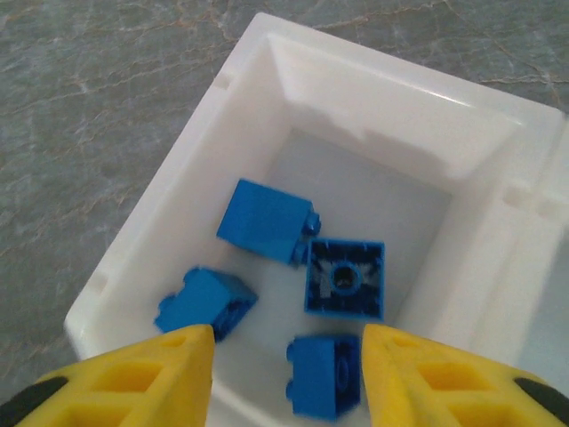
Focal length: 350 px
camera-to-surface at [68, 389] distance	6 centimetres.
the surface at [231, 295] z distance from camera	15 centimetres.
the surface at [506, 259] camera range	10 centimetres.
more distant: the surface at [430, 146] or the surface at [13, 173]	The surface at [13, 173].
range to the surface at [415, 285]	17 centimetres.
